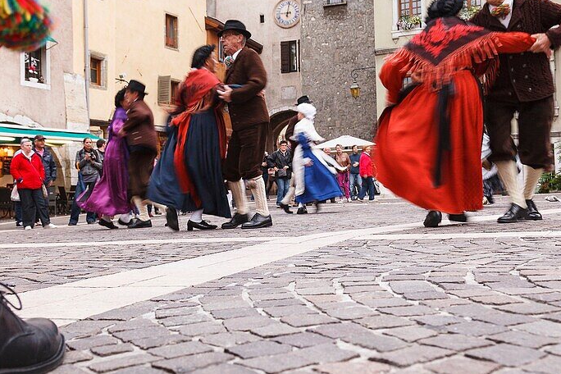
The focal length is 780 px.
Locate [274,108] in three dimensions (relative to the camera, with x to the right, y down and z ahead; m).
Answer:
(-0.29, -3.78, 37.28)

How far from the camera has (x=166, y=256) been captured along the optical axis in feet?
16.7

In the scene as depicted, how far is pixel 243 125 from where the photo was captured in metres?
8.21

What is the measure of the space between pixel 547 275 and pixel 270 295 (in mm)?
1128

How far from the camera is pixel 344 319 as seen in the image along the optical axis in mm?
2394

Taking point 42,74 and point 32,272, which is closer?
point 32,272

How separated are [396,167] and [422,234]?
70cm

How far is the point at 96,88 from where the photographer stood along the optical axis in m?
25.7

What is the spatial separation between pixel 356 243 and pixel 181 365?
331cm

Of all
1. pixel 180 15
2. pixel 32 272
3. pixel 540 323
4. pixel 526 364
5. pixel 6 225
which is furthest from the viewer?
pixel 180 15

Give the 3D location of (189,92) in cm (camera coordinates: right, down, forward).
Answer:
(-97, -101, 826)

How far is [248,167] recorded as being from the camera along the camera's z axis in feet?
26.8

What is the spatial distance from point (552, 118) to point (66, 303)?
4.82 meters

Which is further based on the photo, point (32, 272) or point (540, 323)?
point (32, 272)

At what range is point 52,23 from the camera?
6.21 feet

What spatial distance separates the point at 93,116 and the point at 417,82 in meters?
20.7

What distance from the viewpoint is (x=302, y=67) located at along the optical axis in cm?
3563

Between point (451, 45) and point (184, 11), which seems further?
point (184, 11)

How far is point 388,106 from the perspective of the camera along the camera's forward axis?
646 cm

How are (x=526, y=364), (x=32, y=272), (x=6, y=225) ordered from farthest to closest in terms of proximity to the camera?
1. (x=6, y=225)
2. (x=32, y=272)
3. (x=526, y=364)

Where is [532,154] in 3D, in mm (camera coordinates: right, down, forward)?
(2167, -279, 6631)

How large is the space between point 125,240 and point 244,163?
1.65 m

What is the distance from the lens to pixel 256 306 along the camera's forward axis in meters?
2.73
